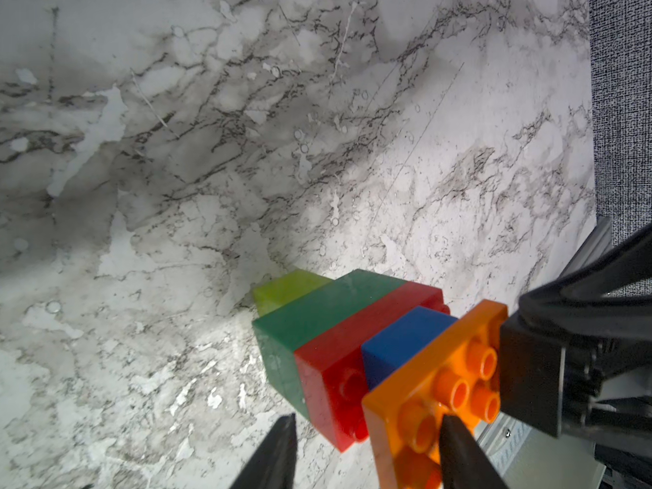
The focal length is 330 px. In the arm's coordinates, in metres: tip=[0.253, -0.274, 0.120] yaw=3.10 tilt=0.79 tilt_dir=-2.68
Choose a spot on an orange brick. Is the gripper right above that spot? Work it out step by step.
Orange brick: pixel (448, 377)
Spot straight below the gripper: (343, 416)
Gap right in the picture ≈ 0.008 m
Gap up in the picture ≈ 0.021 m
Picture right, in the arm's axes = (cos(yaw), sin(yaw)) = (cos(3.10), sin(3.10)) = (-0.999, 0.042)
Picture up, in the arm's axes = (-sin(yaw), cos(yaw)) = (-0.042, -0.999)
Move = gap right * picture right + gap up * picture up = 0.008 * (-0.999, 0.042) + 0.021 * (-0.042, -0.999) = (-0.009, -0.021) m
New position = tip + move = (0.253, -0.274) + (-0.009, -0.021) = (0.244, -0.295) m
Distance to move = sqrt((-0.009)^2 + (-0.021)^2) = 0.023 m
Lined up (within 0.02 m)? 0.023 >= 0.02, so no
